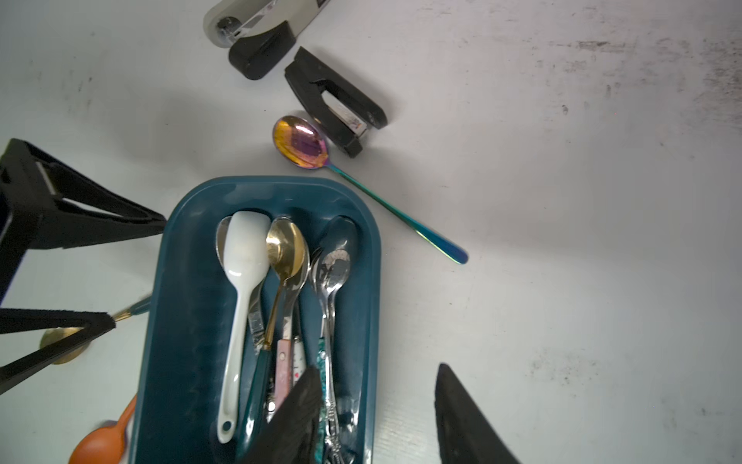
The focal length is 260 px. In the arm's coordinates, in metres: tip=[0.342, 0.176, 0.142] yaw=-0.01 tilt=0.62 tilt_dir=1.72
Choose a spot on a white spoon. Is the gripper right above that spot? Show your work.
White spoon: pixel (245, 253)
Where the gripper would land: (388, 317)
Gap right in the picture ≈ -0.122 m
Gap up in the picture ≈ 0.051 m
Picture right, in the arm's axes = (cos(yaw), sin(yaw)) = (cos(-0.01), sin(-0.01)) = (1.000, -0.010)
Picture up, in the arm's axes = (-sin(yaw), cos(yaw)) = (0.010, 1.000)
Move = gap right × picture right + gap up × picture up = -0.122 × (1.000, -0.010) + 0.051 × (0.010, 1.000) = (-0.121, 0.052) m
Goal = tip + move = (0.342, 0.176) + (-0.121, 0.052) = (0.221, 0.228) m
Length of the move = √((-0.121)² + 0.052²) = 0.132 m
Lined up (within 0.02 m)? 0.132 ≥ 0.02, so no
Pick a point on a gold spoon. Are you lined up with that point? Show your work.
Gold spoon: pixel (132, 311)
Where the gripper would land: (388, 317)
Gap right in the picture ≈ -0.251 m
Gap up in the picture ≈ -0.001 m
Picture right, in the arm's axes = (cos(yaw), sin(yaw)) = (cos(-0.01), sin(-0.01)) = (1.000, -0.010)
Picture up, in the arm's axes = (-sin(yaw), cos(yaw)) = (0.010, 1.000)
Move = gap right × picture right + gap up × picture up = -0.251 × (1.000, -0.010) + (-0.001) × (0.010, 1.000) = (-0.251, 0.002) m
Goal = tip + move = (0.342, 0.176) + (-0.251, 0.002) = (0.091, 0.178) m
Length of the move = √((-0.251)² + 0.002²) = 0.251 m
Lined up (within 0.02 m)? 0.251 ≥ 0.02, so no
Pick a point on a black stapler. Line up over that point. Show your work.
Black stapler: pixel (315, 82)
Where the gripper would land: (388, 317)
Gap right in the picture ≈ -0.064 m
Gap up in the picture ≈ 0.195 m
Picture right, in the arm's axes = (cos(yaw), sin(yaw)) = (cos(-0.01), sin(-0.01)) = (1.000, -0.010)
Picture up, in the arm's axes = (-sin(yaw), cos(yaw)) = (0.010, 1.000)
Move = gap right × picture right + gap up × picture up = -0.064 × (1.000, -0.010) + 0.195 × (0.010, 1.000) = (-0.062, 0.196) m
Goal = tip + move = (0.342, 0.176) + (-0.062, 0.196) = (0.280, 0.372) m
Length of the move = √((-0.062)² + 0.196²) = 0.206 m
Lined up to begin with (within 0.02 m)? 0.206 ≥ 0.02, so no
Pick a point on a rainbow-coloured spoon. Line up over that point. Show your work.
Rainbow-coloured spoon: pixel (297, 139)
Where the gripper would land: (388, 317)
Gap right in the picture ≈ -0.080 m
Gap up in the picture ≈ 0.148 m
Picture right, in the arm's axes = (cos(yaw), sin(yaw)) = (cos(-0.01), sin(-0.01)) = (1.000, -0.010)
Picture up, in the arm's axes = (-sin(yaw), cos(yaw)) = (0.010, 1.000)
Move = gap right × picture right + gap up × picture up = -0.080 × (1.000, -0.010) + 0.148 × (0.010, 1.000) = (-0.079, 0.149) m
Goal = tip + move = (0.342, 0.176) + (-0.079, 0.149) = (0.263, 0.325) m
Length of the move = √((-0.079)² + 0.149²) = 0.169 m
Lined up to begin with (within 0.02 m)? 0.169 ≥ 0.02, so no
